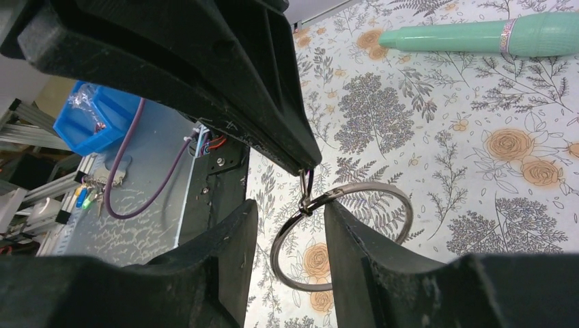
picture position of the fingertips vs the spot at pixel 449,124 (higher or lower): lower
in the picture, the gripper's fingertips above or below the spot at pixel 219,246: above
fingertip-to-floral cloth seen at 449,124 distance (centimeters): 27.9
